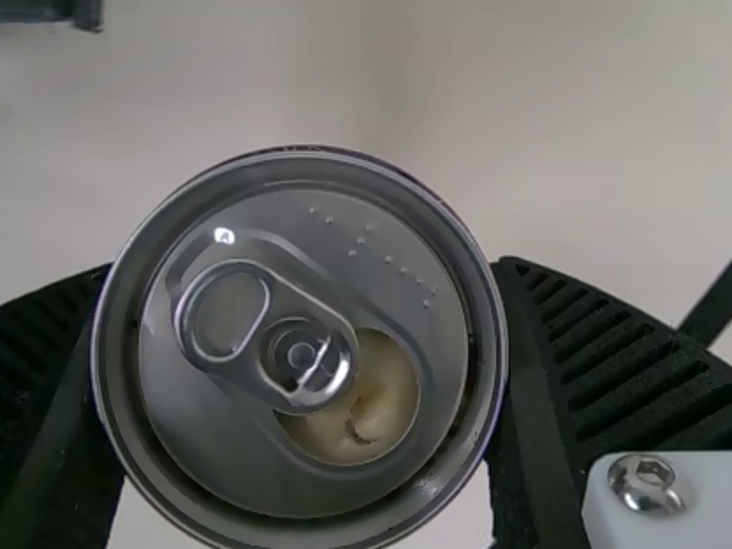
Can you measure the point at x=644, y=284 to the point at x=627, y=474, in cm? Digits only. 29.6
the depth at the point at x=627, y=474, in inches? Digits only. 2.7
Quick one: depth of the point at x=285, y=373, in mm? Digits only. 90
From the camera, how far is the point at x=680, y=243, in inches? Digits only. 13.5
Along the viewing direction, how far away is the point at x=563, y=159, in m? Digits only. 0.340
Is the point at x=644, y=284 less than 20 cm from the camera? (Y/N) N
